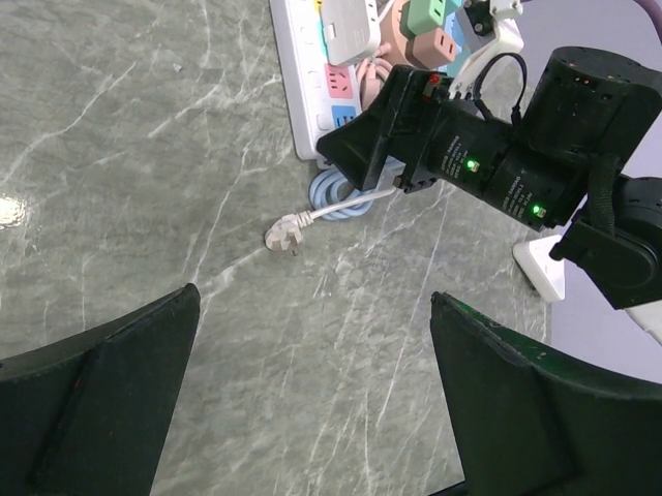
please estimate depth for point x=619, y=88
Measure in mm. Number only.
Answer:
224
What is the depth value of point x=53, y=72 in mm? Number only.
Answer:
279
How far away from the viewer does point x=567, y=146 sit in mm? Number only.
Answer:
254
